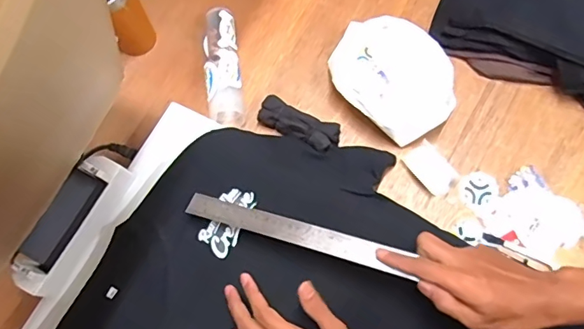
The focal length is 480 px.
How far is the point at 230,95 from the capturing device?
731mm

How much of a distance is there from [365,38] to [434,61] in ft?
0.38

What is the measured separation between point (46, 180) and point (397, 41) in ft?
1.74

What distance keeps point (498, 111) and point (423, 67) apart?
0.13 meters

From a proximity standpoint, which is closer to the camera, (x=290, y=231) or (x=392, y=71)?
(x=290, y=231)

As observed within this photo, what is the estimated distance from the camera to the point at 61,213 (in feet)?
2.14

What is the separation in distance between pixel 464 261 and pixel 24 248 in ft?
1.76

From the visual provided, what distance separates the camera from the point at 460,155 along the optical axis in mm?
713

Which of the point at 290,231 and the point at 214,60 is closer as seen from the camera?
the point at 290,231

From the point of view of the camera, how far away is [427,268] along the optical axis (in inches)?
19.35

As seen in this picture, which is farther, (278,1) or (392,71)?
(278,1)

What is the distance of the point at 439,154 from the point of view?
0.70 meters

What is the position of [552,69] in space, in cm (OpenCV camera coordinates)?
(38.6, -14.0, 70.8)

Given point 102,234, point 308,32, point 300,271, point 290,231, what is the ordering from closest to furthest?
1. point 290,231
2. point 102,234
3. point 300,271
4. point 308,32

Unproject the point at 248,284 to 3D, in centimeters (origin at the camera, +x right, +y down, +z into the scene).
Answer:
(-4.8, 13.1, 52.9)

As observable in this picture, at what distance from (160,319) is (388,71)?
482 millimetres

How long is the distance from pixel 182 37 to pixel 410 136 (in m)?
0.42

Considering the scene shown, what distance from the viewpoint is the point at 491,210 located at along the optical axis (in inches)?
27.06

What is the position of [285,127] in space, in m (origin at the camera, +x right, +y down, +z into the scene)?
(-0.009, -0.056, 0.728)

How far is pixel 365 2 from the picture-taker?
82.9cm

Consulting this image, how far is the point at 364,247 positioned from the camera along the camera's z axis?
20.83 inches

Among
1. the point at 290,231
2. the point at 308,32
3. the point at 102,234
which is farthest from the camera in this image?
the point at 308,32

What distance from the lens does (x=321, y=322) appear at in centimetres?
50.7
